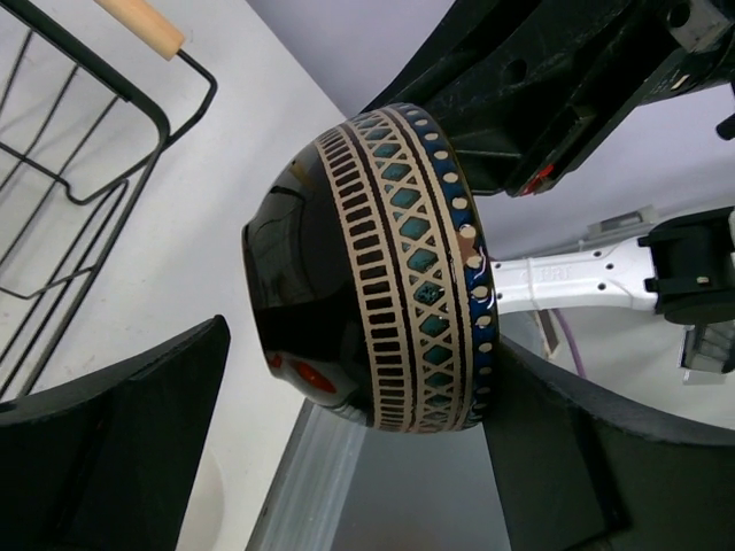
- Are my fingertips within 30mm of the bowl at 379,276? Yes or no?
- No.
